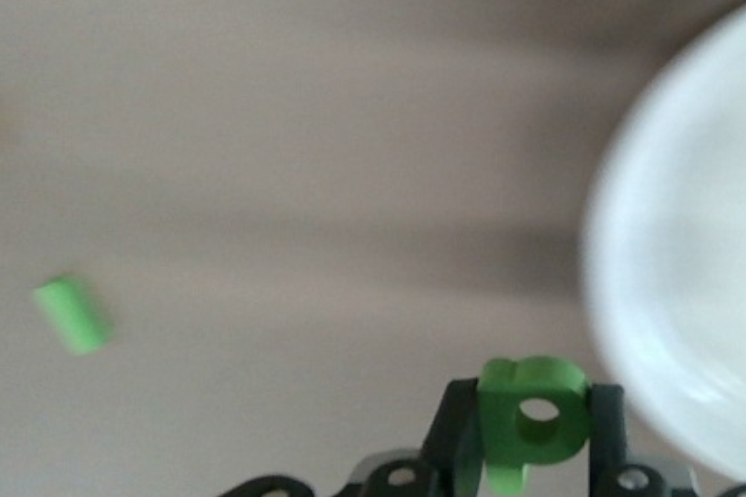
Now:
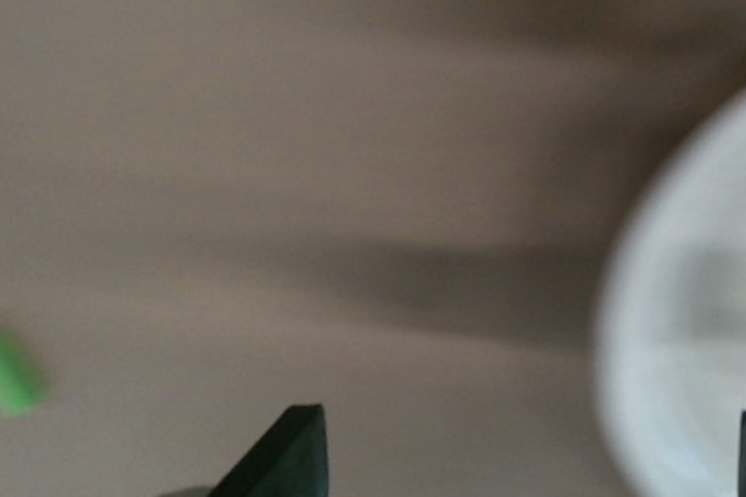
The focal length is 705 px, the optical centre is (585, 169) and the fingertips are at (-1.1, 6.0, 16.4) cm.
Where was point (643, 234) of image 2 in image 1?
[605, 214]
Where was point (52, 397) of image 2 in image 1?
[120, 338]
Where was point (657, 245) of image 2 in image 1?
[622, 223]
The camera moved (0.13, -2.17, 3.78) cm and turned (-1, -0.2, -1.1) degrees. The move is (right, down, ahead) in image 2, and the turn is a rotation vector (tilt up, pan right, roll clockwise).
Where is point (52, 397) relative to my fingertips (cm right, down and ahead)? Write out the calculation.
Match in image 1: (120, 338)
Lens distortion: small
Without the rotation = (120, 338) rotated by (1, 0.2, 1.1) degrees = (122, 316)
Parallax in y = 316 - 397 = -81 px
Pixels from centre = 316 - 169 = 147 px
Depth = (focal length * move down - pixels from centre * move ahead) / parallax = (705 * (-2.17) - 147 * 3.78) / (-81) = (-1529.85 - 555.66) / (-81) = -2085.51 / (-81) = 25.7 cm
Right of the camera ~ -19.7 cm
Down from the camera ~ 8.5 cm
From the fingertips = (right, down, depth) - fingertips = (-19.7, 8.5, 25.7) - (-1.1, 6.0, 16.4) = (-18.6, 2.5, 9.3) cm
Between the fingers? no
